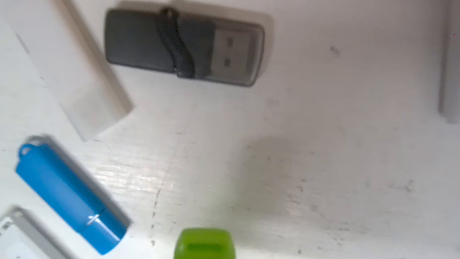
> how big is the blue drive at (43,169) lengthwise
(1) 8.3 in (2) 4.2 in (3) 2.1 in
3
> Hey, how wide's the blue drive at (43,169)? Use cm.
1.7 cm.
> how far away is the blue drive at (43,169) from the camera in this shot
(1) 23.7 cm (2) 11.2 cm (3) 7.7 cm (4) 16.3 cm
2
